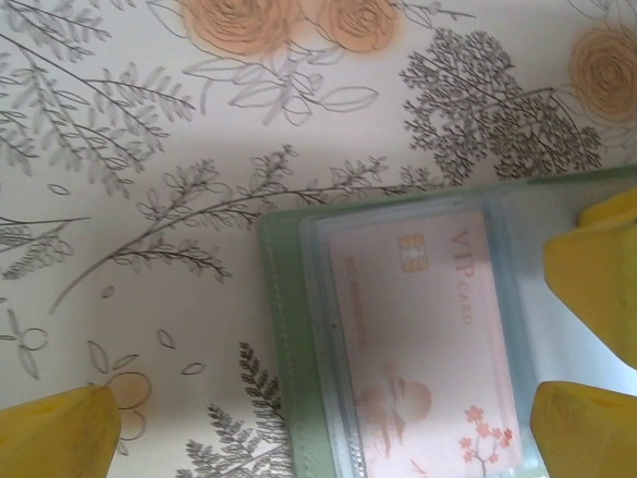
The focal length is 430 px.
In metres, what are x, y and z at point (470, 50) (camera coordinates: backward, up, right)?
(-0.158, 0.070, 0.057)

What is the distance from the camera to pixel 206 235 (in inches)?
5.25

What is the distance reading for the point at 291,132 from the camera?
142mm

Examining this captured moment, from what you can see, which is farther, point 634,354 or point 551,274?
point 551,274

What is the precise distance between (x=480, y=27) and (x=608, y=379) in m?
0.14

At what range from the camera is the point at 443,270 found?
0.14 meters

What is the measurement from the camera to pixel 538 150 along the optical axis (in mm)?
160

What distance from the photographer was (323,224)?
5.20 inches

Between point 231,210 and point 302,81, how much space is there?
5.0cm

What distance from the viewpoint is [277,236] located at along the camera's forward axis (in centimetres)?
13.5

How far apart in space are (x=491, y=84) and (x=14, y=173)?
0.533 feet

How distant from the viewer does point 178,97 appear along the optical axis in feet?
0.45

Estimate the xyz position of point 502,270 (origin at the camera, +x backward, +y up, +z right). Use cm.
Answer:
(-14.2, -1.1, 6.2)

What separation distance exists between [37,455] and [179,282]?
6.7 cm

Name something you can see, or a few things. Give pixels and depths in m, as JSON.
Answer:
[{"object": "pale pink credit card", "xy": [425, 346], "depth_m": 0.134}]

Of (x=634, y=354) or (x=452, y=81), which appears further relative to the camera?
(x=452, y=81)

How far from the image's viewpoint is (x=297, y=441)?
0.431 ft

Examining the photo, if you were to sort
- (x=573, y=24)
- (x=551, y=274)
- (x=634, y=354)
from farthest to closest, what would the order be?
(x=573, y=24), (x=551, y=274), (x=634, y=354)
